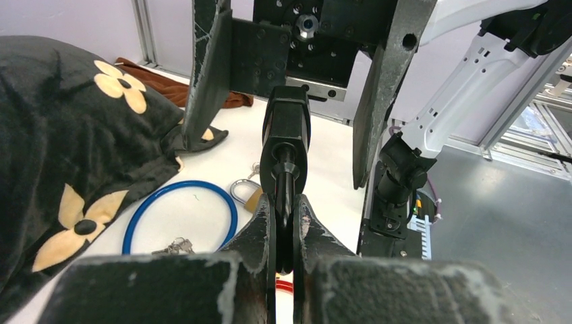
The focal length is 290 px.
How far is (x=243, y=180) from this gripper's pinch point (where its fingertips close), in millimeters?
442

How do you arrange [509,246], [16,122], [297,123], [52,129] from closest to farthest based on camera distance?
[297,123] → [16,122] → [52,129] → [509,246]

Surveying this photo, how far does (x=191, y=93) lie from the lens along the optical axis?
0.150 m

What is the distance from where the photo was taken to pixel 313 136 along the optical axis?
0.720m

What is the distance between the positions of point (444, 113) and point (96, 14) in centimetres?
80.7

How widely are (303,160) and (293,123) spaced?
0.78 inches

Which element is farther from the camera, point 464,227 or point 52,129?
point 464,227

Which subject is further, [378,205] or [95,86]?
[378,205]

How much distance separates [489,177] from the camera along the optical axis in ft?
2.294

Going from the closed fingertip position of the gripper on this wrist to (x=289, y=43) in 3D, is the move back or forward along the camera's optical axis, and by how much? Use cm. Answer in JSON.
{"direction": "forward", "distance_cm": 3.7}

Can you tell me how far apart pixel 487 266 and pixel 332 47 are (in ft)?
1.738

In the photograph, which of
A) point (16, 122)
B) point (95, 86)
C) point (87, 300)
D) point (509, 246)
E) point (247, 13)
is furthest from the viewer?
point (247, 13)

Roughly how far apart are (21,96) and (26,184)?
120mm

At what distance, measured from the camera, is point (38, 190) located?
37.7 centimetres

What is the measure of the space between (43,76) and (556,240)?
0.956 metres

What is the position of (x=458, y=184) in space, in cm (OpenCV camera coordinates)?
(38.6, 4.9, 66.7)

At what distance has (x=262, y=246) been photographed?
0.267ft

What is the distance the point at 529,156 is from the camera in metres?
0.790

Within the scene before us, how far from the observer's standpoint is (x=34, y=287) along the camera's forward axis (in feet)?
1.270

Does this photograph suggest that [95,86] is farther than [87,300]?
Yes

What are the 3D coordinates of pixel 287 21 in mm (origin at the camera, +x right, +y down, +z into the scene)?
(-2, -91, 187)

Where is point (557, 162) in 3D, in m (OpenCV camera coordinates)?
(0.729, -0.003, 0.788)

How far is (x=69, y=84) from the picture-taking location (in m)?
0.435

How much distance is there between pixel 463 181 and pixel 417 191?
137 millimetres

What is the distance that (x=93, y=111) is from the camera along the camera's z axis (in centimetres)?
44.7

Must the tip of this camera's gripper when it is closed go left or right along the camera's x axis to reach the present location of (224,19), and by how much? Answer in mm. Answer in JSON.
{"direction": "left", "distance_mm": 35}

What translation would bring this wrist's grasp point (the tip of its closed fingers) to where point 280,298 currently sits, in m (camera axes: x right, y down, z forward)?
(-0.001, 0.019, -0.068)
